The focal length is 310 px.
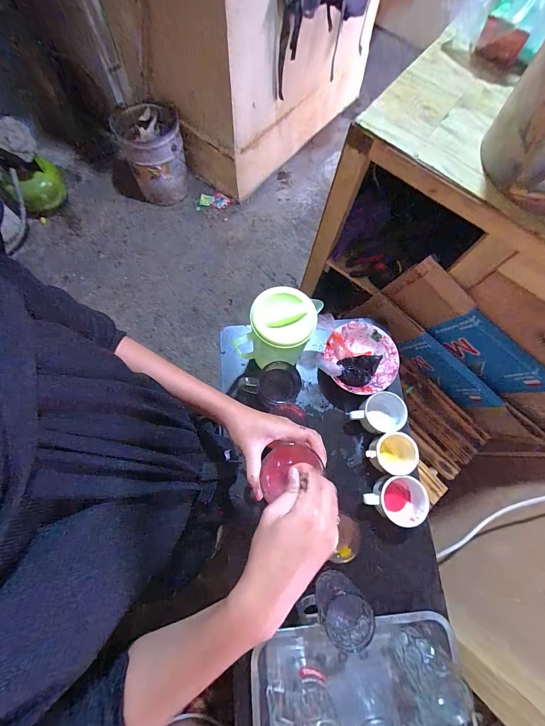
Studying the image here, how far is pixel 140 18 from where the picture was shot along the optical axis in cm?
112.4

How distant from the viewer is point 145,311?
1445 mm

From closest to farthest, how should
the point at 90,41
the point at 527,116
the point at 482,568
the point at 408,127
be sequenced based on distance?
the point at 527,116
the point at 408,127
the point at 482,568
the point at 90,41

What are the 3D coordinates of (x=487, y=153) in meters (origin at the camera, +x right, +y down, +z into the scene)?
(0.316, -0.307, 0.452)

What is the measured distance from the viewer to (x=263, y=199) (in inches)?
62.93

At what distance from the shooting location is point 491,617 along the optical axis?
636 mm

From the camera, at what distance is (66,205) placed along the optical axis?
148.3 cm

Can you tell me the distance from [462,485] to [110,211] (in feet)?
6.17

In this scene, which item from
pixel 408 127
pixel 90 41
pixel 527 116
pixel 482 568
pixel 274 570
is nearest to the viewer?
pixel 274 570

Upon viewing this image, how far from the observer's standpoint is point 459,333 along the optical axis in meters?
0.66

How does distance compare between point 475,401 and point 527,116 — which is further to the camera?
point 475,401

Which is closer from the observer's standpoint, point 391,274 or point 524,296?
point 524,296

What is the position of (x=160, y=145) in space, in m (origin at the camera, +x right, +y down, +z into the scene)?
(-0.440, -0.856, 1.212)

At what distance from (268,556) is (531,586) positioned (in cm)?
69.7

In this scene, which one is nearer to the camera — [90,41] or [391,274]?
[391,274]

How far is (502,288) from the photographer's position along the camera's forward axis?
1.812 ft

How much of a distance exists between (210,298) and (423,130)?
112.0cm

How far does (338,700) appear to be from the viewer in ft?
1.74

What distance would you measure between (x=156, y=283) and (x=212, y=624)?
1444mm

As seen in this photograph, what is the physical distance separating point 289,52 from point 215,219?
714 millimetres

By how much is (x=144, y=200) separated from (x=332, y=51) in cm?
104.8

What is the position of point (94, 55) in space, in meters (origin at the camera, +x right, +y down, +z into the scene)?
(-0.754, -1.304, 1.309)

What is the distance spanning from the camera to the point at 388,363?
65.3 centimetres
